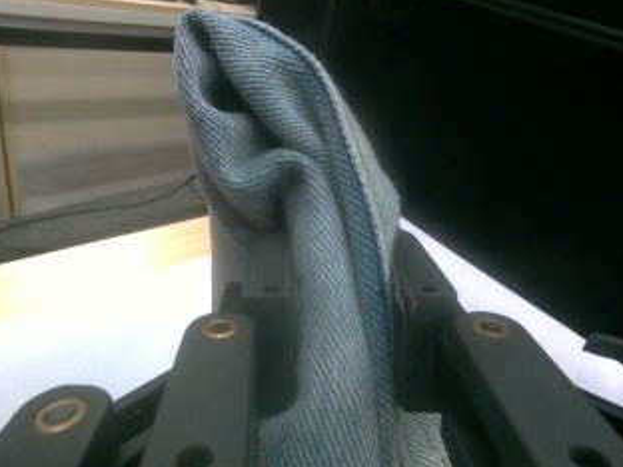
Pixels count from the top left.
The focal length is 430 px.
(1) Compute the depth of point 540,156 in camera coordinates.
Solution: ~118.5 cm.
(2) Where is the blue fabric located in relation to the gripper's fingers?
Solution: The blue fabric is between the two fingers of the gripper.
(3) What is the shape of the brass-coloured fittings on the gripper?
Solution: The brass-coloured fittings are round and ring-like.
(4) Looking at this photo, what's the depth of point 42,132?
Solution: ~136.8 cm.
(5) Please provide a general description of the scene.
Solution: A dark gripper holds a folded piece of blue denim in the centre of the view. Behind it are a bright, pale surface with a light wooden area on the left and a large black area on the right. A thin dark cable is also visible in the background on the left.
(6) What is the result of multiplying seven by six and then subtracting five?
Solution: Thirty-seven.
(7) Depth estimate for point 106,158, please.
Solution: ~168.4 cm.
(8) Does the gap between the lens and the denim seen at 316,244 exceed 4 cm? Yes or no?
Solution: Yes.
